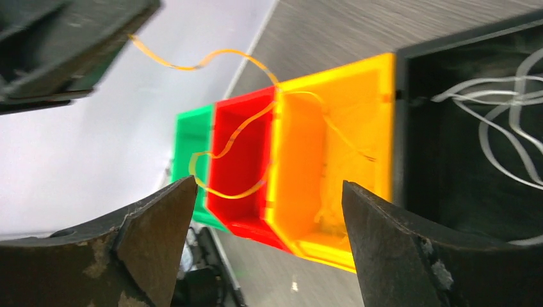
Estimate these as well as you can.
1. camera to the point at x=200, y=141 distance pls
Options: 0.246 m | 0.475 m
0.475 m
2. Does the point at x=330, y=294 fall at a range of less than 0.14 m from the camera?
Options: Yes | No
No
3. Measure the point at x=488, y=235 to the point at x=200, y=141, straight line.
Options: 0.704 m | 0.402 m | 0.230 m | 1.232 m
0.402 m
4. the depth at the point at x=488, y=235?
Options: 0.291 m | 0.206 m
0.206 m
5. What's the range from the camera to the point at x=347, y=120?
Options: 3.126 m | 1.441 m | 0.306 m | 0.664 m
0.306 m
